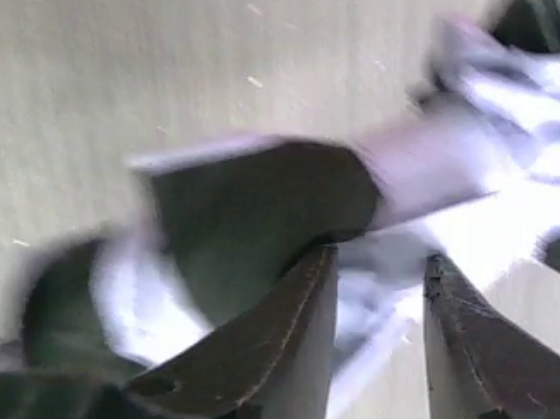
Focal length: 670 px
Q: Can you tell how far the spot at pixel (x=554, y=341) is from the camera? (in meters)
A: The camera is 0.645 m from the spot at pixel (x=554, y=341).
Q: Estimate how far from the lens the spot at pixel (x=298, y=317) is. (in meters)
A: Around 0.103 m.
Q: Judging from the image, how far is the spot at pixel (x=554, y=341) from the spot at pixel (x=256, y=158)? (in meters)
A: Straight line: 0.586 m.
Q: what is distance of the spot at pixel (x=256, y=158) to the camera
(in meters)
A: The spot at pixel (x=256, y=158) sits about 0.149 m away.
